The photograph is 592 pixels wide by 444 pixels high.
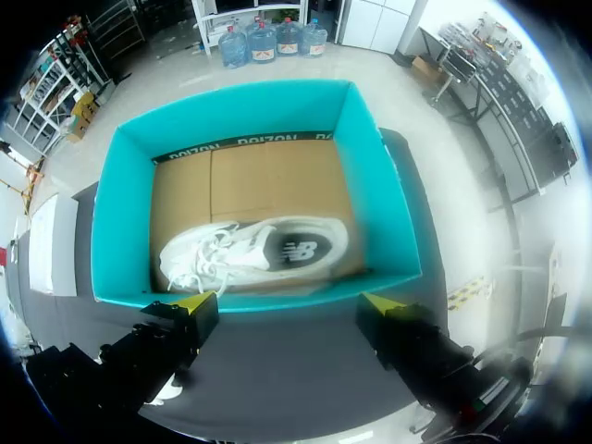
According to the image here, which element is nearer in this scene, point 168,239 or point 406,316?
point 406,316

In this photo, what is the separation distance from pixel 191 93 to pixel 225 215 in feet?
6.15

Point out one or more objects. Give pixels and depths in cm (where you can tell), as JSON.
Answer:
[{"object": "teal cardboard shoebox", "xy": [379, 213], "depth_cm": 24.4}, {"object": "white sneaker", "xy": [251, 252]}]

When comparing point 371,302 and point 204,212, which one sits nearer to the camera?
point 371,302

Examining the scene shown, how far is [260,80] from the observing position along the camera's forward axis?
1.45 m

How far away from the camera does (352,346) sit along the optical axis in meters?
0.29

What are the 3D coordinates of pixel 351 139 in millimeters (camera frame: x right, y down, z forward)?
(100, -140, 289)

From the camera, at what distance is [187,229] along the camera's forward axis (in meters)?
0.32

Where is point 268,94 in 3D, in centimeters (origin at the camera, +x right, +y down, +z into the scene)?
(-3.2, -19.4, 24.5)

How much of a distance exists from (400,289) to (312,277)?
0.18 m

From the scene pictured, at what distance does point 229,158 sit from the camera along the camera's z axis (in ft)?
1.16

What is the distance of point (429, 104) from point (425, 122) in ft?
1.45

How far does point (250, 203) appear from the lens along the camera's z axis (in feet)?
1.10

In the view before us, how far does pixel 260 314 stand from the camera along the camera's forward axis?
0.977ft

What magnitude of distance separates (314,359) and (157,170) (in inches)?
19.17

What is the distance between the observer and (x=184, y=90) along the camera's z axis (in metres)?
1.44

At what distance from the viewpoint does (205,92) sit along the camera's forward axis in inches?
8.57

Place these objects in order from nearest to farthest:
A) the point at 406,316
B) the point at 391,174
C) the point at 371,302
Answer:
the point at 406,316 < the point at 371,302 < the point at 391,174
